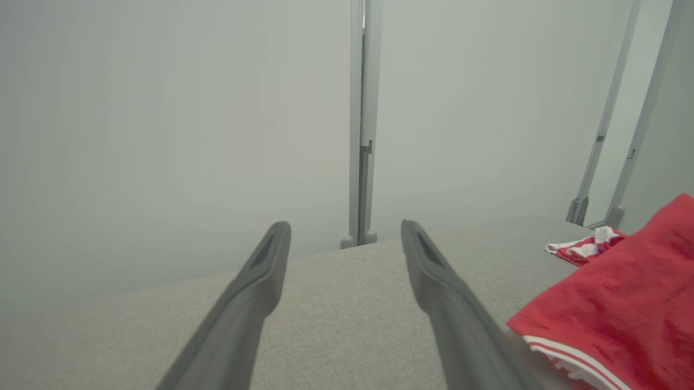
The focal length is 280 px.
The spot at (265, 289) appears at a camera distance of 0.078m.
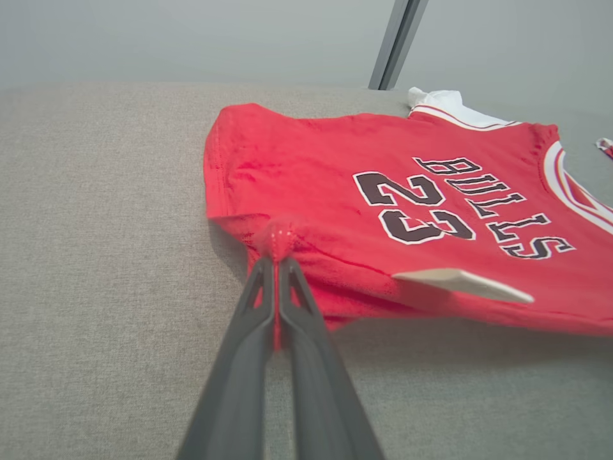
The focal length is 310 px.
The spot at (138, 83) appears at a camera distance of 0.406m.
